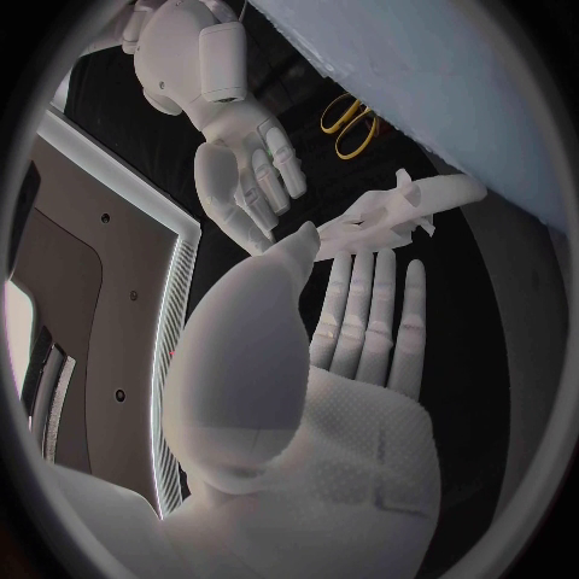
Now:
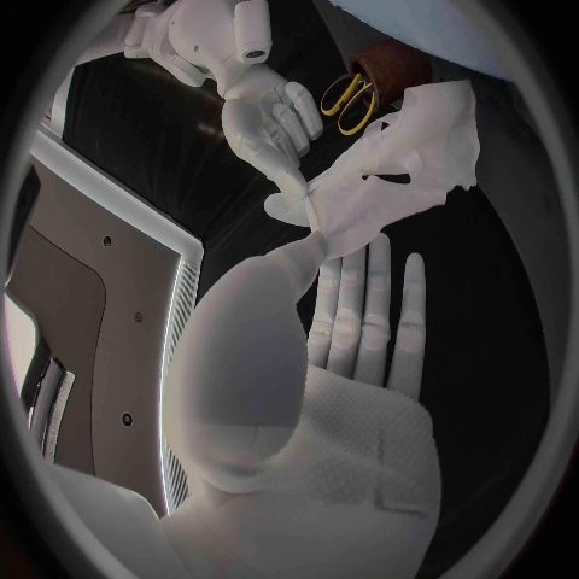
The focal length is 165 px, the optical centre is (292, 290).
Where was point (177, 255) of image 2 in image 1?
[175, 234]
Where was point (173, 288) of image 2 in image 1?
[169, 267]
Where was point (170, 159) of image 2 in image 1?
[172, 139]
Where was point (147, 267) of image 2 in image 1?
[144, 245]
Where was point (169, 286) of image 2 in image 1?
[165, 265]
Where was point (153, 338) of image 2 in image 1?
[148, 316]
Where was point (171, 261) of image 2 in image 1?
[169, 240]
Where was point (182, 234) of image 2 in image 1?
[181, 214]
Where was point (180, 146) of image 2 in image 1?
[183, 127]
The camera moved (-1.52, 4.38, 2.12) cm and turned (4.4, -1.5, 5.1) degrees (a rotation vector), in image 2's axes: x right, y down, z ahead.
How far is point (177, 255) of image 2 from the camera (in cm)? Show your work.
In image 1: (175, 234)
Lens distortion: too large to triangulate
Depth ~ 115.7 cm
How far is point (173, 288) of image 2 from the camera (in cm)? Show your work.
In image 1: (169, 267)
Lens distortion: too large to triangulate
Depth ~ 109.0 cm
